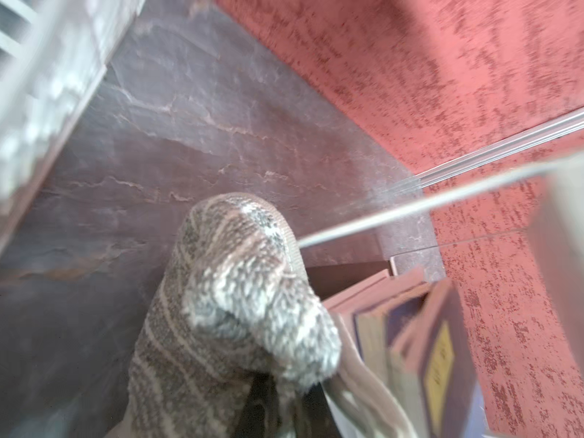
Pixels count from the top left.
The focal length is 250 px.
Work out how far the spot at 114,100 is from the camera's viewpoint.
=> about 5.8 inches
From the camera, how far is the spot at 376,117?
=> about 19.7 inches
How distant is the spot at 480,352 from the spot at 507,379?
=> about 2.6 inches
